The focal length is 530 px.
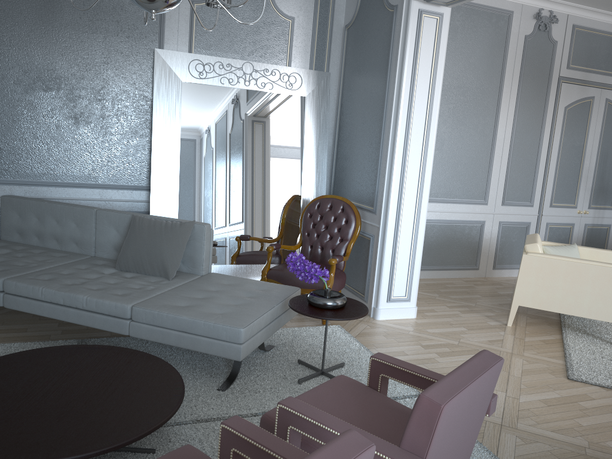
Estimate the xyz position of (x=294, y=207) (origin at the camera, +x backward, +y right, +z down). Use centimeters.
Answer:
(-433, -9, -11)

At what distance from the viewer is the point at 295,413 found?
1489mm

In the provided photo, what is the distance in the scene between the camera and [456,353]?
10.7 ft

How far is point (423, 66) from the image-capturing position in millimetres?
3584

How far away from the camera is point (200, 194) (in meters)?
4.04

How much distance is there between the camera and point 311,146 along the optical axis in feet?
14.2

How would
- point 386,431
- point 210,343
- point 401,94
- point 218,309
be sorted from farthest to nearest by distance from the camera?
1. point 401,94
2. point 218,309
3. point 210,343
4. point 386,431

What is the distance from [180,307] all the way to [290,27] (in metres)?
2.60

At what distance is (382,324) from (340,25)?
245 centimetres

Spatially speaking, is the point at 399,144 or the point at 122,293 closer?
the point at 122,293

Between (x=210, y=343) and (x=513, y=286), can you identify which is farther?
(x=513, y=286)

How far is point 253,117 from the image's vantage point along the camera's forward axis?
416 cm

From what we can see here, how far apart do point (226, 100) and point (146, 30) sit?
752 mm

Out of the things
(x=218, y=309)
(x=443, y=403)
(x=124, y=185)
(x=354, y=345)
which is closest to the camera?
(x=443, y=403)

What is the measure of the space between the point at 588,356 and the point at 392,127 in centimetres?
195

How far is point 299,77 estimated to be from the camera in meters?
4.27

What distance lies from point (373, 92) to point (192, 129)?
4.52 feet

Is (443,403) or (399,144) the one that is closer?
(443,403)

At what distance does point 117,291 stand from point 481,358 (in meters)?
1.91

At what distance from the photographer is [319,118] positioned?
435 centimetres

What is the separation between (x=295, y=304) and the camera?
2695 mm

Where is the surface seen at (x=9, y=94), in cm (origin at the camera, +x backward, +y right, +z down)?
(-361, -202, -86)

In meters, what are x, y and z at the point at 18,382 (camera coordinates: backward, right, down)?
(-1.98, -1.07, 0.61)
